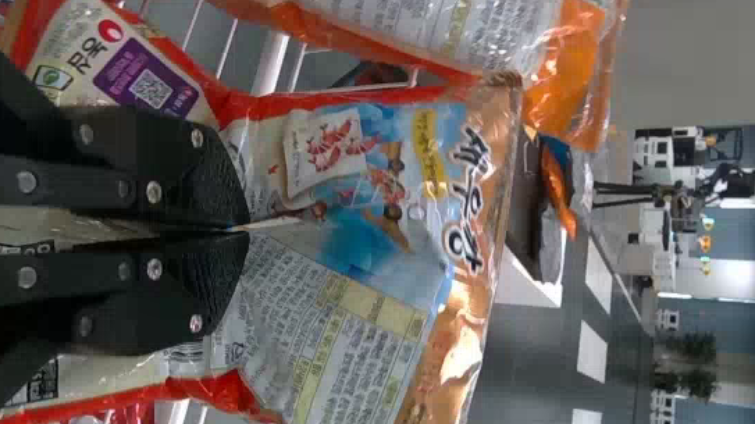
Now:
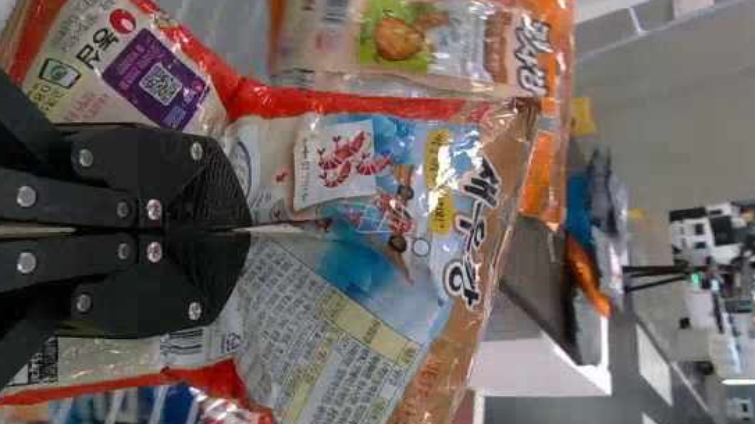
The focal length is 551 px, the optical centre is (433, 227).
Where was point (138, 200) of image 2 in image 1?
on the gripper
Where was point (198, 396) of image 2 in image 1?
hidden
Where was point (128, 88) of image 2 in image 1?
moved
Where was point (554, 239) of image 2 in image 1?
[528, 148]
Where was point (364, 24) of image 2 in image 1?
out of view
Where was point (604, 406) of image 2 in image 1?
[546, 311]
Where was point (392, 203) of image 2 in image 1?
moved
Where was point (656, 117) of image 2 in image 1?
[652, 23]
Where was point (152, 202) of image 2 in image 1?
moved
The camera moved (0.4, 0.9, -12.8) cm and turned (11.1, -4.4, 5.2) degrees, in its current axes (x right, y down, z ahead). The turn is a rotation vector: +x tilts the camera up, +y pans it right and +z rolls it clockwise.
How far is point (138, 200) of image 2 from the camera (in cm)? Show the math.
Match in image 1: it moves with the camera, so can't triangulate
Depth ≈ 11.9 cm
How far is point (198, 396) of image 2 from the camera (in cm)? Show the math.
Match in image 1: hidden, so can't triangulate
Depth ≈ 33.8 cm
